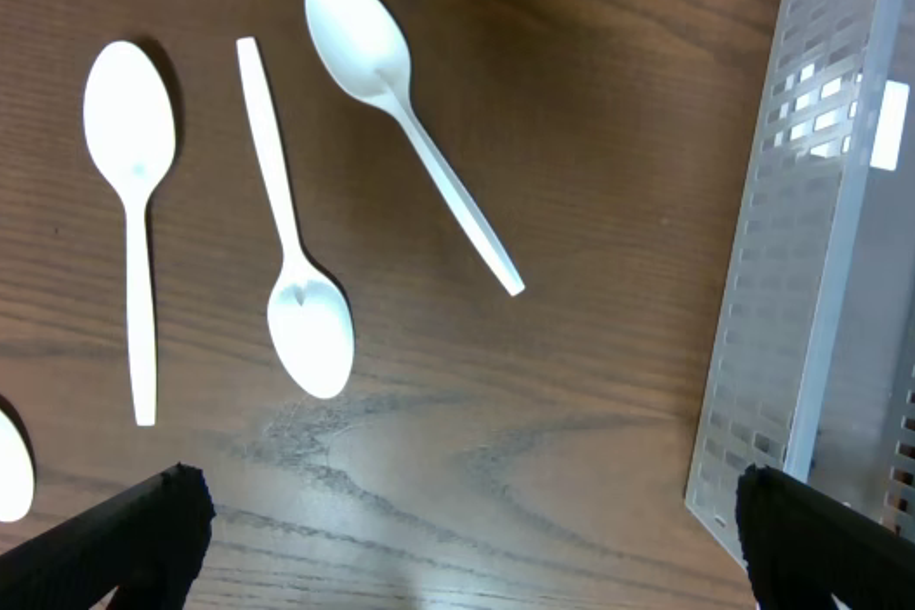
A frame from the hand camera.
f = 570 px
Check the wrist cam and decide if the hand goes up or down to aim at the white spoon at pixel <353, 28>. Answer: Up.
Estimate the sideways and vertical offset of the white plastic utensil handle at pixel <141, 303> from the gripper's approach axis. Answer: 5.8 inches left, 1.7 inches down.
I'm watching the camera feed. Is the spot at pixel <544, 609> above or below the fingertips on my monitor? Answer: Below.
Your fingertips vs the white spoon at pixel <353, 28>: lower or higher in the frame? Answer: Lower.
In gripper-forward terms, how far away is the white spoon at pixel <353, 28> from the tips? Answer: Approximately 8.4 inches.
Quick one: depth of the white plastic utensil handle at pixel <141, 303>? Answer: Approximately 10.0 inches.
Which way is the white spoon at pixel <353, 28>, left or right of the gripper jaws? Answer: Left.
